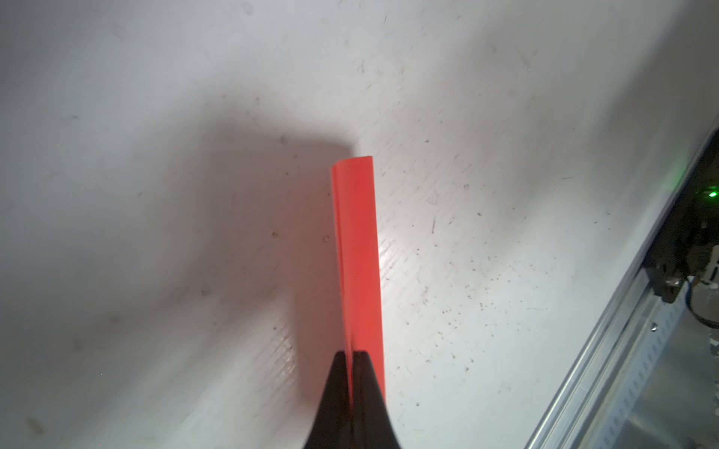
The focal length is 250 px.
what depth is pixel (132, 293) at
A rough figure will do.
About 10 centimeters.
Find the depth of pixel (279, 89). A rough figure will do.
About 11 centimeters.
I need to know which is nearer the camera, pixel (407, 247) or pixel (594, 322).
Pixel (407, 247).
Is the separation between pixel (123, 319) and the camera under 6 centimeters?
No.
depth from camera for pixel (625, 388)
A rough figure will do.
About 27 centimeters.
